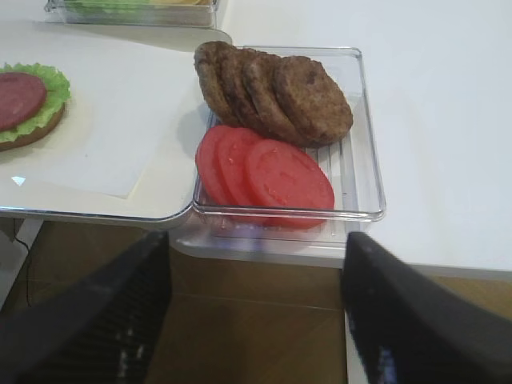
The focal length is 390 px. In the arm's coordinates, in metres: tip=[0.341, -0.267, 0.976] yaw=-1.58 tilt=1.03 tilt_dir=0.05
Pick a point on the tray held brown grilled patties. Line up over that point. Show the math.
Tray held brown grilled patties: pixel (270, 92)
Where the gripper would land: (277, 370)
Offset right in the picture ≈ 0.001 m
Offset up in the picture ≈ 0.199 m
Picture right, in the arm's axes = (cos(yaw), sin(yaw)) = (cos(-1.58), sin(-1.58)) = (-0.009, -1.000)
Picture up, in the arm's axes = (-sin(yaw), cos(yaw)) = (1.000, -0.009)
Move = offset right × picture right + offset up × picture up = 0.001 × (-0.009, -1.000) + 0.199 × (1.000, -0.009) = (0.199, -0.003) m
Goal = tip + move = (0.341, -0.267) + (0.199, -0.003) = (0.540, -0.270) m
Distance to move = √(0.199² + (-0.003)²) = 0.199 m
Lined up before moving (within 0.02 m)? 0.199 ≥ 0.02, so no
